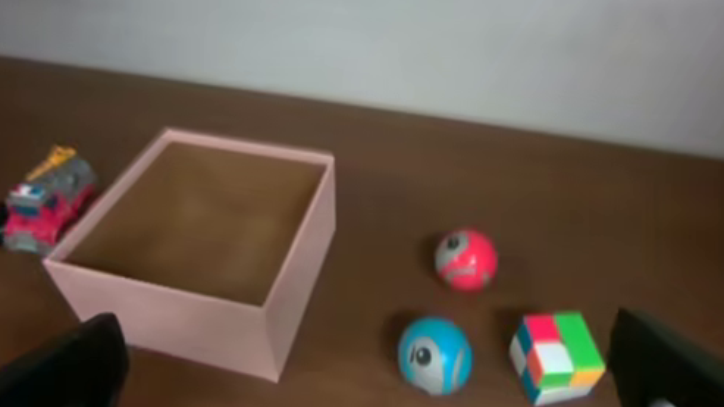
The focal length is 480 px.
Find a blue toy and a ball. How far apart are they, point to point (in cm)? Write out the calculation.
Blue toy: pixel (433, 344), depth ~ 37.0 cm
Ball: pixel (466, 256), depth ~ 44.7 cm
Difference in the image plane ~ 6.9 cm
Depth difference = 44.7 - 37.0 = 7.7 cm
Straight-line distance = sqrt(difference in the image plane**2 + depth difference**2) = sqrt(6.9**2 + 7.7**2) = 10.3 cm
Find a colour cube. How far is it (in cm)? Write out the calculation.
Pixel: (554, 350)
Edge pixels: (538, 315), (573, 397)
Size in the image = sqrt((573 - 538)**2 + (397 - 315)**2) = 89 px
Actual size ~ 6.8 cm
Depth = focal length * actual size / size in the image = 480 * 6.8 / 89 = 36.7 cm
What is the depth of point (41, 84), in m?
0.779
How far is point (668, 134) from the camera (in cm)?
66.9
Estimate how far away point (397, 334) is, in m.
0.440
